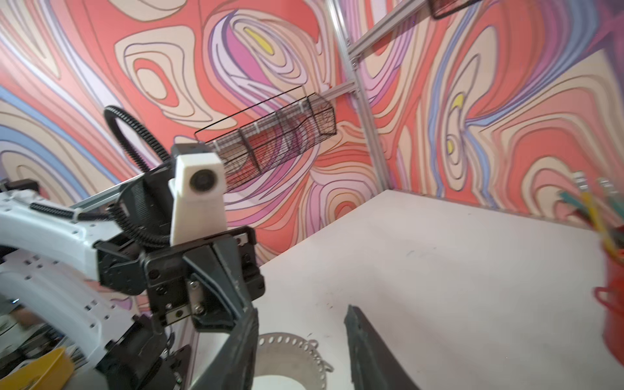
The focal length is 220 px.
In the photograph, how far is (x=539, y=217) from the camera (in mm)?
428

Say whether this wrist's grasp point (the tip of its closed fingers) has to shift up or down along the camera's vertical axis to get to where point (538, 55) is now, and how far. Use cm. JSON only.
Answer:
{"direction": "up", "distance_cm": 26.6}

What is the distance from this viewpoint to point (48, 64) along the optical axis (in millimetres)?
520

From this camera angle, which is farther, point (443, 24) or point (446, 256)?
point (443, 24)

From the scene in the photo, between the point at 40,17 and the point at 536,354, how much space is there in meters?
1.066

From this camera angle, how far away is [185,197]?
0.171 metres

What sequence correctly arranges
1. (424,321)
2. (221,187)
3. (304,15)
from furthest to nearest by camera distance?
(304,15) > (424,321) > (221,187)

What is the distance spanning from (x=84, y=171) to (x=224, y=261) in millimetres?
644

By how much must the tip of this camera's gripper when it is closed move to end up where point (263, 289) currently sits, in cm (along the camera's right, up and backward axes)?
(-3.7, -4.3, -13.3)

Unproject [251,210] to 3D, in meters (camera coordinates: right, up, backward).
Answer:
(-0.159, -0.051, -0.719)

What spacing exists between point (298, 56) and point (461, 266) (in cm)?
68.3

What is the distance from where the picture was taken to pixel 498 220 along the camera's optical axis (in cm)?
45.5

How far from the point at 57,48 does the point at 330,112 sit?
2.227 ft

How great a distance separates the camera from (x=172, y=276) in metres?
0.177

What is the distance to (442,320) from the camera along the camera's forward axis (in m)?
0.324

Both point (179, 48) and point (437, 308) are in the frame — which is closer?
point (437, 308)

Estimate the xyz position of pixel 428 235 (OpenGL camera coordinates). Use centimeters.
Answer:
(29.7, -8.9, -50.0)

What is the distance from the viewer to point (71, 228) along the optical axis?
10.95 inches

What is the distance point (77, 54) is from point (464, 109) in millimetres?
935

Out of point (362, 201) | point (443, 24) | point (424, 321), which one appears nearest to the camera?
point (424, 321)

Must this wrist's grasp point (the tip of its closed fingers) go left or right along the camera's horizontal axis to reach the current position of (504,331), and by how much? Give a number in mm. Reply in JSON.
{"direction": "right", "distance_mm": 268}

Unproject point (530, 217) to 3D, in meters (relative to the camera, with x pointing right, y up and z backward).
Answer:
(0.456, -0.044, -0.428)

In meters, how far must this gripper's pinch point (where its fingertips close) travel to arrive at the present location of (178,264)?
0.129

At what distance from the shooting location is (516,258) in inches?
14.33

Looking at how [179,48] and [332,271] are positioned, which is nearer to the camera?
[332,271]

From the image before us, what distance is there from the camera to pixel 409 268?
43.8 cm

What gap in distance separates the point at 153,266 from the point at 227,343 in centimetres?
13.2
